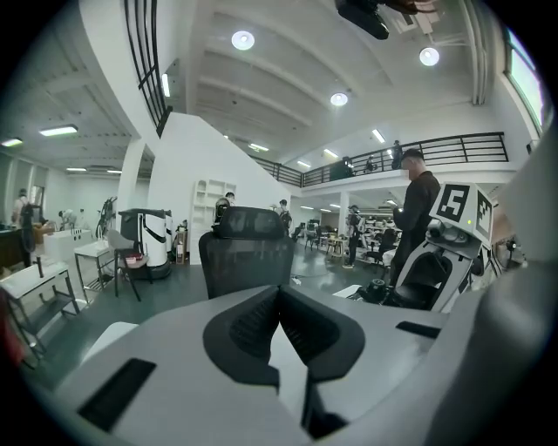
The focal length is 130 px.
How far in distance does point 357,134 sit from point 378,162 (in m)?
2.87

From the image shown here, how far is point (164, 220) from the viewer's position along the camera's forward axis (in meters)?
1.97

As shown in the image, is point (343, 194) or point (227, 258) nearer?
point (227, 258)

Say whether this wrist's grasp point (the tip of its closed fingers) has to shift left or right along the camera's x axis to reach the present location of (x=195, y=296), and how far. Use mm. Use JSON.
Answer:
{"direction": "left", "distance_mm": 1235}

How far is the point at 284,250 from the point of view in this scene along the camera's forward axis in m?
0.78

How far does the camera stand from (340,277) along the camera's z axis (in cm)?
300.8

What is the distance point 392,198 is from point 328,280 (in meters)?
5.20

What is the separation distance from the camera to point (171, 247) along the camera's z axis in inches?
102.09

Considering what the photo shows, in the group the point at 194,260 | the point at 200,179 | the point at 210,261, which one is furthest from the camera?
the point at 200,179

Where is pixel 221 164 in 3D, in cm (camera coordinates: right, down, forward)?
(-160.3, -156.6, 344.5)

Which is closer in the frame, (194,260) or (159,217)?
(159,217)

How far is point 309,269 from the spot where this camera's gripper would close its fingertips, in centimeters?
378.1

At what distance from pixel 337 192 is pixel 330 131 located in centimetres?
361.1

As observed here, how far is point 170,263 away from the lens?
245.9 centimetres

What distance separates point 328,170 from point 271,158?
5.29m

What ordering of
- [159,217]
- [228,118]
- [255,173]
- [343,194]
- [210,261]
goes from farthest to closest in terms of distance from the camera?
[228,118], [343,194], [255,173], [159,217], [210,261]

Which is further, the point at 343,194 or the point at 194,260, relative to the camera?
the point at 343,194

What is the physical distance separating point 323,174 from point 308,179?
1223 mm

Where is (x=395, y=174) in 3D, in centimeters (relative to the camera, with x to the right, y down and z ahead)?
(375.4, -141.9, 327.9)

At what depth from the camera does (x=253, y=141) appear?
27.434ft

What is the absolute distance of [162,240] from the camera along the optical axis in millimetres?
1873

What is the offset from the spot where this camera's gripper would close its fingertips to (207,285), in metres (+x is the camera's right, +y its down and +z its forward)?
(-0.368, 0.290, 0.480)

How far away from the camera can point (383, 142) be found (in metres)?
5.68

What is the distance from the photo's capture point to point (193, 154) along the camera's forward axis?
3055mm

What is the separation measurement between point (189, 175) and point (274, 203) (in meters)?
2.70

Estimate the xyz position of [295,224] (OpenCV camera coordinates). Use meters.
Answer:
(1.212, 0.387, 9.286)

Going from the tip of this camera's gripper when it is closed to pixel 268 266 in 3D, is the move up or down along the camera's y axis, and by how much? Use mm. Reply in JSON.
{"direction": "down", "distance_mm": 218}
